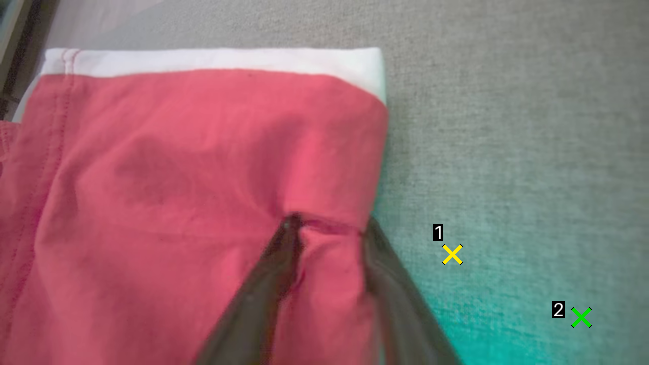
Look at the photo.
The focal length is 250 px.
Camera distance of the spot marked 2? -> Roughly 70 millimeters
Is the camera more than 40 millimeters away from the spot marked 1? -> Yep
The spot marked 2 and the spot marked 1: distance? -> Roughly 40 millimeters
